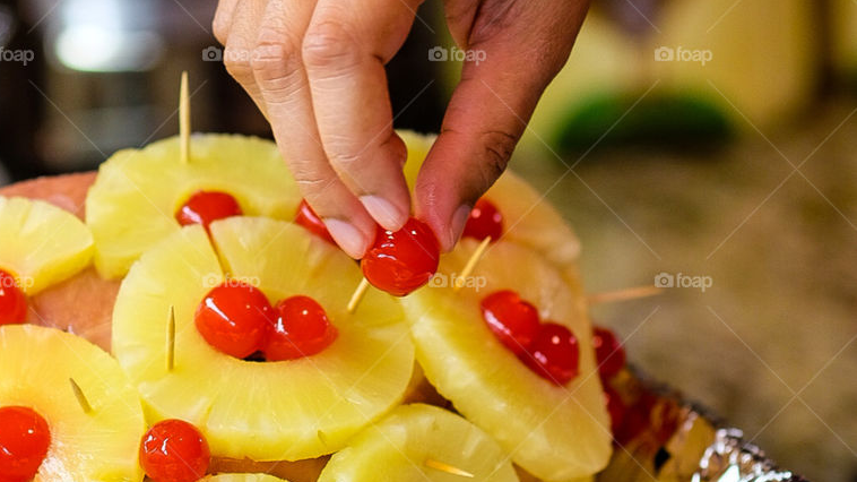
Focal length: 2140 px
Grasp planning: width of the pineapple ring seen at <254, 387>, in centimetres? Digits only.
8.9
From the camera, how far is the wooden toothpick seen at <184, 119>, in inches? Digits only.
25.9
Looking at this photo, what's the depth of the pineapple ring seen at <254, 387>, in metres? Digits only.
0.626
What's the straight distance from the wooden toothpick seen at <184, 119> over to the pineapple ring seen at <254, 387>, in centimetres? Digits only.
9.2
